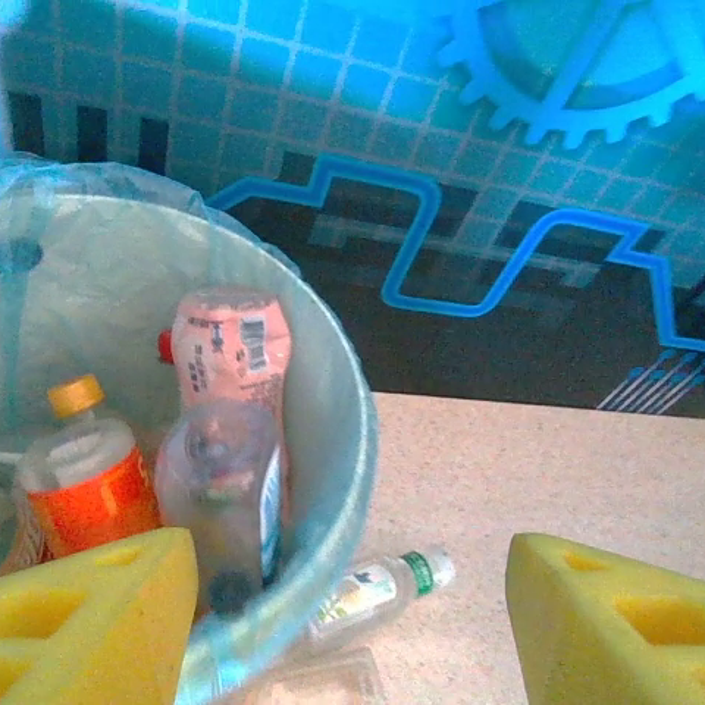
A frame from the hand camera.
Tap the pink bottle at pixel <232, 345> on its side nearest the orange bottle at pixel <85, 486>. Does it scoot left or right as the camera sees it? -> right
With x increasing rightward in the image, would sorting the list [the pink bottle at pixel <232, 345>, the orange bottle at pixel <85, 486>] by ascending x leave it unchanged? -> no
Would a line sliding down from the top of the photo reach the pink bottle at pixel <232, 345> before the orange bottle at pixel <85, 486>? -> yes
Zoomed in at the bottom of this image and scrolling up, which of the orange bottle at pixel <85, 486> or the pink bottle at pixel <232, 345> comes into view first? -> the orange bottle
